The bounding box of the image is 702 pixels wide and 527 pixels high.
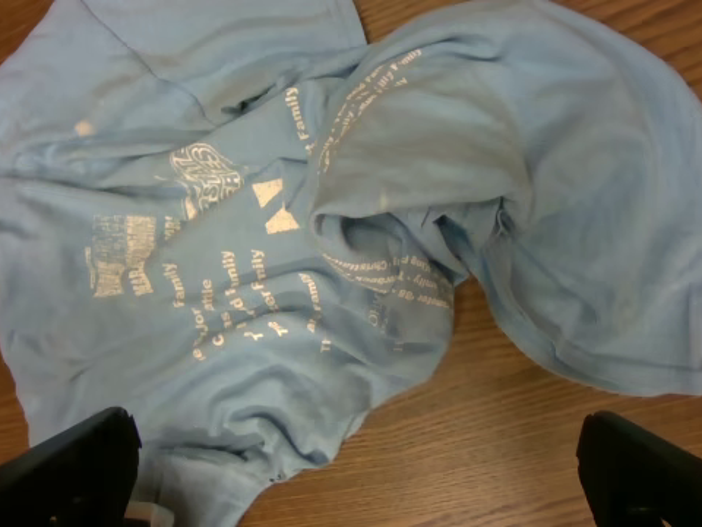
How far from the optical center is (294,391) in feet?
1.105

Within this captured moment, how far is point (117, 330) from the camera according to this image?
36.9 centimetres

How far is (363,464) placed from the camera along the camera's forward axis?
0.340 m

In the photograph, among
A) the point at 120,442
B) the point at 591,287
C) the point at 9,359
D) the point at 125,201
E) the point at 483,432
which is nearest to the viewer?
the point at 120,442

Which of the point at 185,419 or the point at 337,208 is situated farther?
the point at 185,419

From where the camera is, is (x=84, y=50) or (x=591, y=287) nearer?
(x=591, y=287)

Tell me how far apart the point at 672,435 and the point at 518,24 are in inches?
10.54

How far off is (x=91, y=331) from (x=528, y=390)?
328mm

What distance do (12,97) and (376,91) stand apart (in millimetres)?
279

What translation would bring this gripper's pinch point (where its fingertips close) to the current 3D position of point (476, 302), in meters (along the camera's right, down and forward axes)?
(0.080, -0.009, 0.211)

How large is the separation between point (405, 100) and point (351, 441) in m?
0.234

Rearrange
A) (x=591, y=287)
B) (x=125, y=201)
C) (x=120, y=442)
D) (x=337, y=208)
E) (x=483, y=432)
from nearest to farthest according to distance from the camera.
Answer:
(x=120, y=442) < (x=337, y=208) < (x=591, y=287) < (x=483, y=432) < (x=125, y=201)

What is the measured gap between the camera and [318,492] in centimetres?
35.1

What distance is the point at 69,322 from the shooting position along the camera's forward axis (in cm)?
37.8

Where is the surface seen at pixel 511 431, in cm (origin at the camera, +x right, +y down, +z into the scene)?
(10.6, 11.1, 31.3)

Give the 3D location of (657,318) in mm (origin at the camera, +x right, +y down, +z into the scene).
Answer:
(184, 33, 281)

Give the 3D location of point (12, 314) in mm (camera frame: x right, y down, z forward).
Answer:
(-277, 41, 389)

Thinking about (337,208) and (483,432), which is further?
(483,432)

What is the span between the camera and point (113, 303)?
1.203 ft

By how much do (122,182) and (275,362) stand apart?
6.86 inches

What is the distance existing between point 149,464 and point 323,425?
0.147 metres

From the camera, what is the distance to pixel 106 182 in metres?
0.353

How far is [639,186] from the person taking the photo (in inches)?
10.77

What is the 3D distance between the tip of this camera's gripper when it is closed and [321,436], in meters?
0.265

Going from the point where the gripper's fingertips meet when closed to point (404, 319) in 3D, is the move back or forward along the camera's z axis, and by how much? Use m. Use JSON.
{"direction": "forward", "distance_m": 0.219}

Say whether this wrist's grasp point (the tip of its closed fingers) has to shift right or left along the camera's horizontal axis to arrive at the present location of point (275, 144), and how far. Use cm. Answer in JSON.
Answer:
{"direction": "left", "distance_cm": 5.1}

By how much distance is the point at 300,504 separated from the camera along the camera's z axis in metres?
0.356
